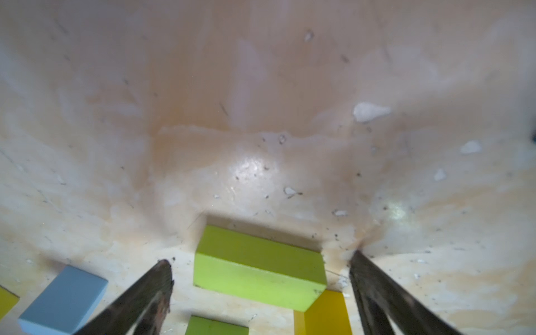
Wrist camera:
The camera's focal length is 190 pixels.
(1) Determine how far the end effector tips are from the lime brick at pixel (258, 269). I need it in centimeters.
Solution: 1.4
